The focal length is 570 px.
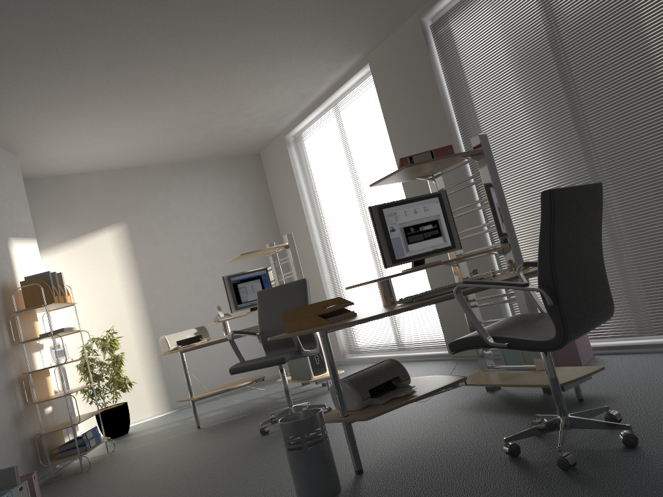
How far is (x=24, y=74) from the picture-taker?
4197mm

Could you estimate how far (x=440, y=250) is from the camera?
11.2 feet

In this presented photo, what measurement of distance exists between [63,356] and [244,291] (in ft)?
5.65

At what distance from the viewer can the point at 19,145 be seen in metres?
5.49

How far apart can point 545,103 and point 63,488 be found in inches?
175

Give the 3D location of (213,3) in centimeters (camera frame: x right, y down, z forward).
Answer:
(-80, -168, 393)

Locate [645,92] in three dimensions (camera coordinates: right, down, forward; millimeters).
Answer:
(1885, -934, 3443)

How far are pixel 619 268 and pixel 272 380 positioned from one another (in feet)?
15.2

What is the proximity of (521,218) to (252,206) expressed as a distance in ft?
13.7

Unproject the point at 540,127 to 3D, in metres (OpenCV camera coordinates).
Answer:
(1.50, -0.87, 4.12)

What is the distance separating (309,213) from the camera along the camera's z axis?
23.7 feet

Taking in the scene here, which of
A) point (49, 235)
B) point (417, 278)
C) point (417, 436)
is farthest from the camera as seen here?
point (49, 235)

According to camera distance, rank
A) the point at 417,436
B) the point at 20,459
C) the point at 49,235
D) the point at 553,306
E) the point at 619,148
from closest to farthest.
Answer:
the point at 553,306 < the point at 417,436 < the point at 619,148 < the point at 20,459 < the point at 49,235

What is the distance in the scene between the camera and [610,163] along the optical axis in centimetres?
372

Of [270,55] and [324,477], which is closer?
[324,477]

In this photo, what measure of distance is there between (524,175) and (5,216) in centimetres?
448

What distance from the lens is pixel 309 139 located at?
6.91 metres

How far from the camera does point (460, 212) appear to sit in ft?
16.0

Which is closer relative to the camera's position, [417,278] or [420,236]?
[420,236]

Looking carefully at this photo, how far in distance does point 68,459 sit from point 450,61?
4.44 metres

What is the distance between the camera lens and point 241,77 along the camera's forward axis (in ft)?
17.3

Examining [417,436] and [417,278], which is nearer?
[417,436]

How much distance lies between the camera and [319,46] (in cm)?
505
